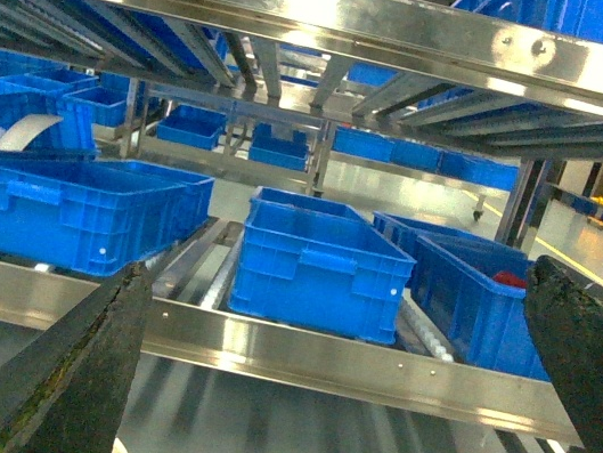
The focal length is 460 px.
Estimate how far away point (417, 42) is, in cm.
70.2
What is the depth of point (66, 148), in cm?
139.4
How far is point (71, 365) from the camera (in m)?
0.07
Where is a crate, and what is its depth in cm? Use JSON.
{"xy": [319, 271], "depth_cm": 82.0}
